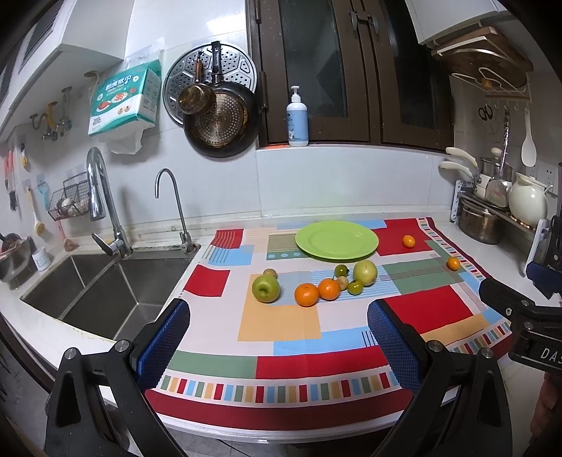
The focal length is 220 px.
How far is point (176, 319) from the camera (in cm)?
8.9
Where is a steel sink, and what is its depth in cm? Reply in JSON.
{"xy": [98, 292], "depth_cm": 44.2}
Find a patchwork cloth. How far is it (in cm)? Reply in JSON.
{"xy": [291, 355], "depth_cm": 27.1}
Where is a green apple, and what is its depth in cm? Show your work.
Location: (266, 288)
Edges: (265, 274), (265, 302)
Apparent size = 302 - 274 = 28 px
True size ≈ 4.9 cm
Distance = focal length × true size / apparent size = 220 × 4.9 / 28 = 38.5 cm
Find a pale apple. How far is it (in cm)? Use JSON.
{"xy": [365, 272], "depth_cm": 37.5}
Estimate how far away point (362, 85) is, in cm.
53.6
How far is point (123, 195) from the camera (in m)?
0.628
